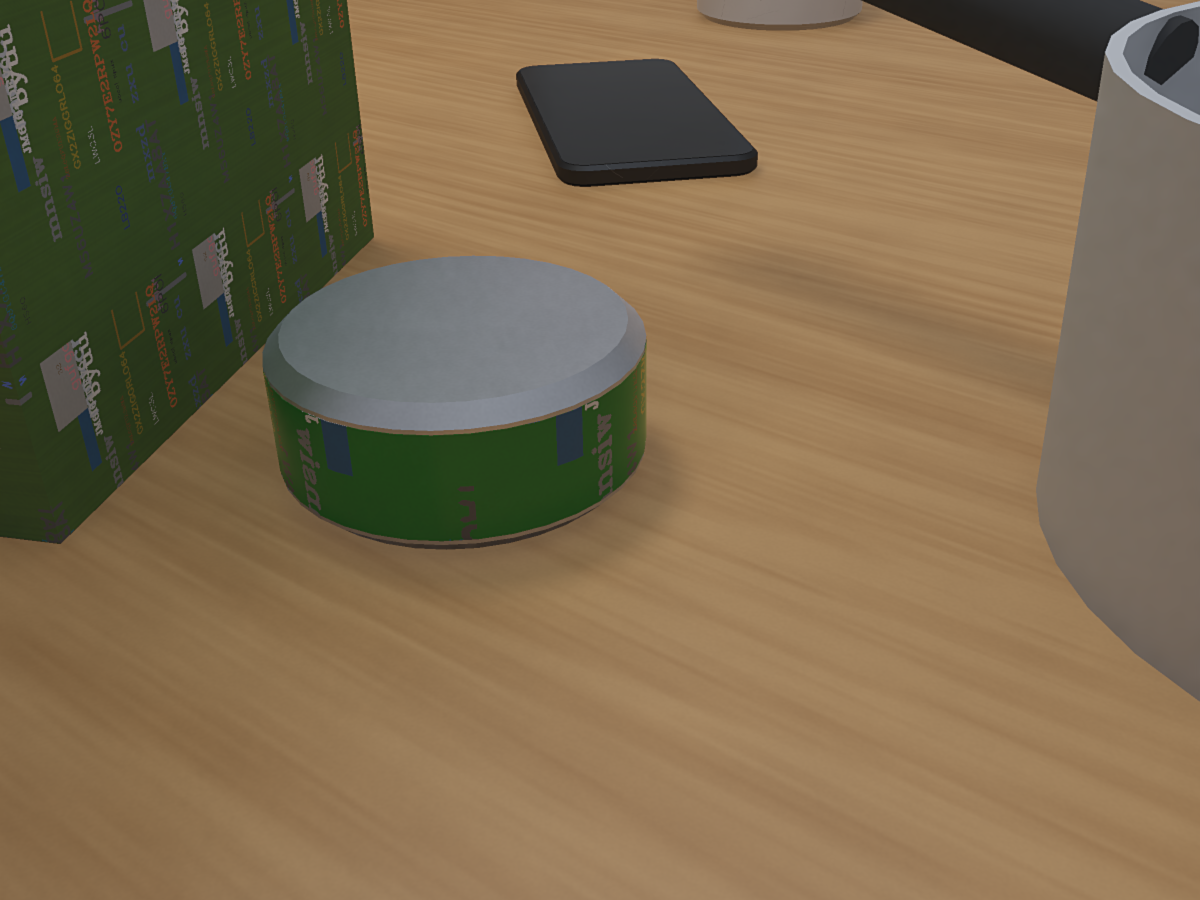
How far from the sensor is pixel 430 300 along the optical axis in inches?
11.21

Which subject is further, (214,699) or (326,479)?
(326,479)

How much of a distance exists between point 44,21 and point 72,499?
97mm

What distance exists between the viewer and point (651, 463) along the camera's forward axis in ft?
0.946

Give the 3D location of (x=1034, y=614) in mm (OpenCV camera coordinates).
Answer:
(84, 32, 238)

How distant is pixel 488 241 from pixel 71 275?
175 millimetres

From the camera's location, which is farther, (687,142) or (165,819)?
(687,142)

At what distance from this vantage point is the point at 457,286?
11.48 inches

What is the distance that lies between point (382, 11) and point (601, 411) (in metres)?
0.568

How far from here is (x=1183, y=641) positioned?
0.709 feet

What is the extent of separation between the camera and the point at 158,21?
28.0cm

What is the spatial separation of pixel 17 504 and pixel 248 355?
9.0cm

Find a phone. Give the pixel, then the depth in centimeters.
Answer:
(630, 124), 50.0 centimeters

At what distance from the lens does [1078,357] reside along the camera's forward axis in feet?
0.777

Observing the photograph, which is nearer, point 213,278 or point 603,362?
point 603,362

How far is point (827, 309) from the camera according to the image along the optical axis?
1.186 feet

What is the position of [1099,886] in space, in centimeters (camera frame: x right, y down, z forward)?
(7.4, 6.4, 18.3)

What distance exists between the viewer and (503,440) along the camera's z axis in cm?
24.4
